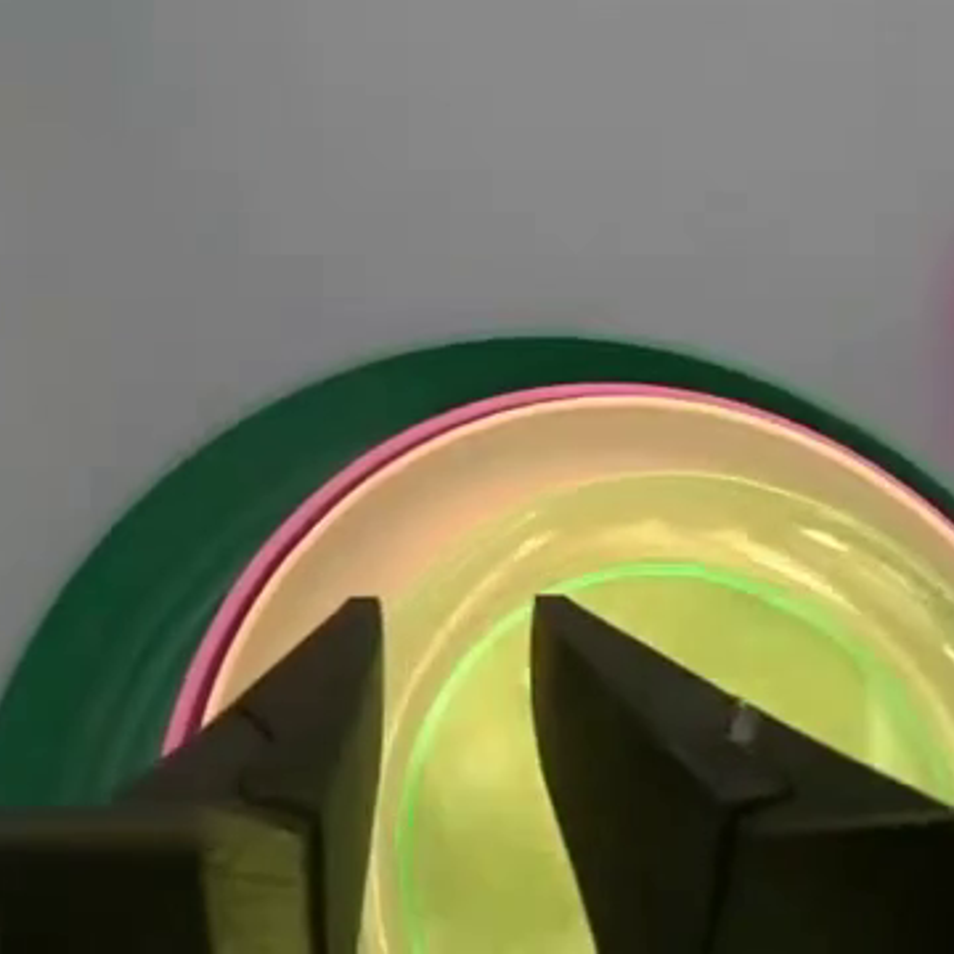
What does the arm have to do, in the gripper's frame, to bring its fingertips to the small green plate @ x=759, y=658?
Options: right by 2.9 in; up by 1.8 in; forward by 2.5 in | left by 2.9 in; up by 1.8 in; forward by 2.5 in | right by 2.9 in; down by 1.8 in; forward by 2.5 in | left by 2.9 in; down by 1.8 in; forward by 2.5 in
right by 2.9 in; down by 1.8 in; forward by 2.5 in
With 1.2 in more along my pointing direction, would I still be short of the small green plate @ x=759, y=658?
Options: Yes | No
Yes
